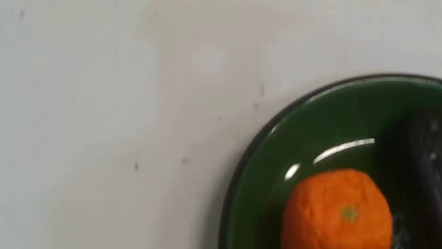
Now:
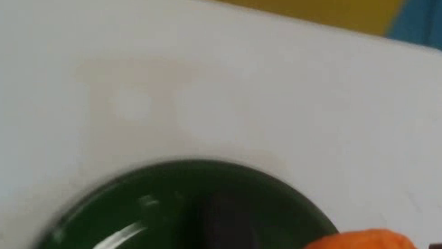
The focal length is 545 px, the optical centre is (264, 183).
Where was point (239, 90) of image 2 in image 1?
out of view
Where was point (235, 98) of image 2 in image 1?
[428, 8]
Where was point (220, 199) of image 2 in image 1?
[435, 123]
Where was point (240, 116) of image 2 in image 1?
[436, 29]
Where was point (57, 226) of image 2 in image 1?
[254, 153]
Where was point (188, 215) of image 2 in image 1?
[388, 144]
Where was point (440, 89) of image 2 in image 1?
out of view
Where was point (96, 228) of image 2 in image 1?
[290, 156]
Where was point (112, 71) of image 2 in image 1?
out of view
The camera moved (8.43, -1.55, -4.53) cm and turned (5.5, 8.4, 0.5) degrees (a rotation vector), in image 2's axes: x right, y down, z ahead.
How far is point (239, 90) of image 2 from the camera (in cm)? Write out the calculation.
In image 1: out of view, so can't triangulate
Depth by eye ≈ 48.6 cm
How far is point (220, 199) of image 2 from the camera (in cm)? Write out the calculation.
In image 1: (435, 123)
Lens distortion: small
Corrected for the turn = (435, 123) rotated by (-5.5, -8.4, -0.5) degrees = (349, 176)
Shift in x = 349 - 220 = 129 px
Pixels from centre = 349 - 264 = 85 px
Depth = (focal length × move right - pixels from centre × move ahead) / shift = (545 × 8.43 - 85 × (-4.53)) / 129 = (4594.35 - (-385.05)) / 129 = 4979.4 / 129 = 38.6 cm
